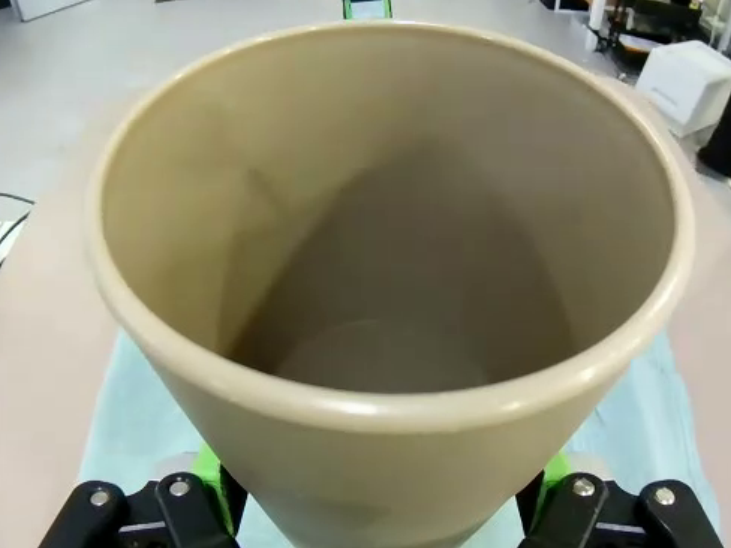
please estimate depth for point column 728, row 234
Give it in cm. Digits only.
37.5

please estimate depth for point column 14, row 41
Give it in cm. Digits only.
298.5

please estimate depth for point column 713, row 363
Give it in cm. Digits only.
30.0

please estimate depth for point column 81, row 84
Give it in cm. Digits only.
239.9

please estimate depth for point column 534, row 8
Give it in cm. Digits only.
279.2

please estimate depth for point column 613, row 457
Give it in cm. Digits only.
25.1

